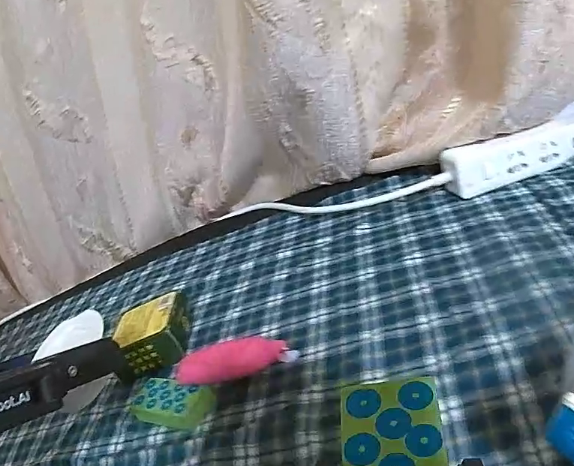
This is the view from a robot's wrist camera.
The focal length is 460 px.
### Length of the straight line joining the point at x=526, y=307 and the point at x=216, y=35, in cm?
Around 41.8 centimeters

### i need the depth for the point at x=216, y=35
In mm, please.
Around 481 millimeters

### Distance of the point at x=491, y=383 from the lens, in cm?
Around 21.4 centimeters

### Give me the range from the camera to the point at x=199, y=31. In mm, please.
Around 479 millimeters

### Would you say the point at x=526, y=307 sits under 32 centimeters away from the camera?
Yes

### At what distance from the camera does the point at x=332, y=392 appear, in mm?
Around 257 millimeters

